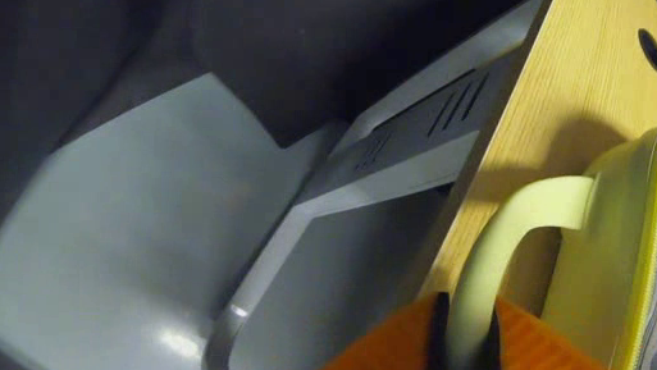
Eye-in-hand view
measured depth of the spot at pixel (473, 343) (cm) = 12.0
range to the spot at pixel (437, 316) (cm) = 13.2
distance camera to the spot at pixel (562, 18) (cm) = 25.7
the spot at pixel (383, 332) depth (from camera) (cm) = 12.5
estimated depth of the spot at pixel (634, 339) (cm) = 11.7
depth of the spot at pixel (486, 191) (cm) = 19.6
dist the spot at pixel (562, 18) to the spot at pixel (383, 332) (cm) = 29.3
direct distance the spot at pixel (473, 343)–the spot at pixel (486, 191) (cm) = 10.1
